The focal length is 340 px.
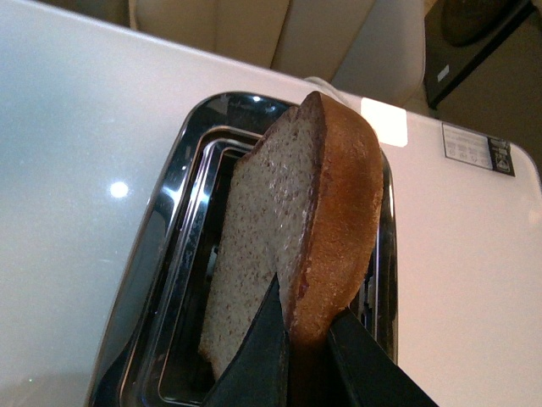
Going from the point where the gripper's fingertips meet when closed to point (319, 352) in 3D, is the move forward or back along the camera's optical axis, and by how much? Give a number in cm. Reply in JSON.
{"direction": "back", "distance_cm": 2.7}

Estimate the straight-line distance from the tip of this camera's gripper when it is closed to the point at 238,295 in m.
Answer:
0.042

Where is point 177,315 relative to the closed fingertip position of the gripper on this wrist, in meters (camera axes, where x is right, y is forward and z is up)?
(-0.055, 0.068, -0.032)

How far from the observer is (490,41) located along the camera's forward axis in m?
1.399

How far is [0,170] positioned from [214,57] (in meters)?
0.316

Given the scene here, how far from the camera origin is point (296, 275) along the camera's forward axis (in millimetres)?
76

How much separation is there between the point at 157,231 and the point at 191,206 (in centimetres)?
2.4

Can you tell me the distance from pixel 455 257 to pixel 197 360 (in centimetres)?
41.9

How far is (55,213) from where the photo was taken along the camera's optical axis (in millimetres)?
359

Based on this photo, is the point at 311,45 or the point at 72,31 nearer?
the point at 72,31

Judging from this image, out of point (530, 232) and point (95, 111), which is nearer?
point (95, 111)

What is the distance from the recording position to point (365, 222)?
81 mm

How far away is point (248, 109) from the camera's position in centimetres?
22.8

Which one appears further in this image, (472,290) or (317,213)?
(472,290)

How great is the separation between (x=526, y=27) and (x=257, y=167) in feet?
5.221

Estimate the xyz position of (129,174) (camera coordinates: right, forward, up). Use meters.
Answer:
(-0.168, 0.398, 0.039)

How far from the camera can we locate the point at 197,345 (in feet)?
0.550

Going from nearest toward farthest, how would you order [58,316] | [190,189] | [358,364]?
[358,364], [190,189], [58,316]

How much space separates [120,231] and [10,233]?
0.343 feet

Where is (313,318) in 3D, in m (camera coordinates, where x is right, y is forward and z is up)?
(0.009, 0.074, -0.024)

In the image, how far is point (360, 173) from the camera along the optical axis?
0.275 ft

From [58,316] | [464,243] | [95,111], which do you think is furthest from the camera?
[464,243]

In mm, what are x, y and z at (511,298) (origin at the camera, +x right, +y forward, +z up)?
(335, 464, -126)

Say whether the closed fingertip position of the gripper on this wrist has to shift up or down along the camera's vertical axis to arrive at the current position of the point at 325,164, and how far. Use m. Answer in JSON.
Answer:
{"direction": "up", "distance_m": 0.033}

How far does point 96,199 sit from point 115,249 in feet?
0.209

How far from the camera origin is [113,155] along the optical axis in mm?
402

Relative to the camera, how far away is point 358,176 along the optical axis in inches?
3.28
